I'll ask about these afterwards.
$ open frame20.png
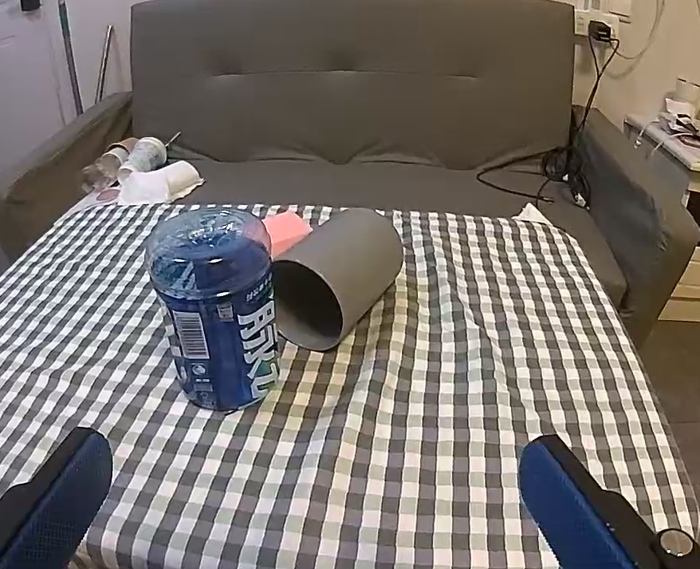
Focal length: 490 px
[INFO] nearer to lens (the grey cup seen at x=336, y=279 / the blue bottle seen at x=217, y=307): blue bottle
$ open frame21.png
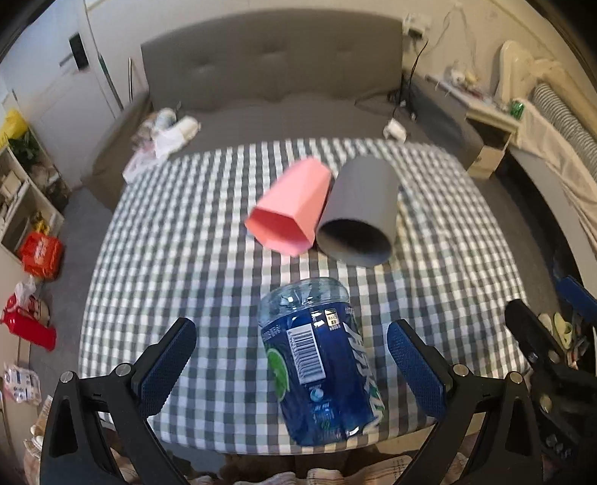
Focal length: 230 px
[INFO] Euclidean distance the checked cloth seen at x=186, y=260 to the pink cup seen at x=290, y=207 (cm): 13
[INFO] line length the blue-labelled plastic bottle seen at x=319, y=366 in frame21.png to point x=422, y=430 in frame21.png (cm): 15
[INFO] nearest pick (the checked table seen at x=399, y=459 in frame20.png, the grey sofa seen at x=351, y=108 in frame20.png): checked table
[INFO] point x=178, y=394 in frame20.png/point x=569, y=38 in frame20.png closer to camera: point x=178, y=394 in frame20.png
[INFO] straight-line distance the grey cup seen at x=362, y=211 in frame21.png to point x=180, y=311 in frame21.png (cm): 19
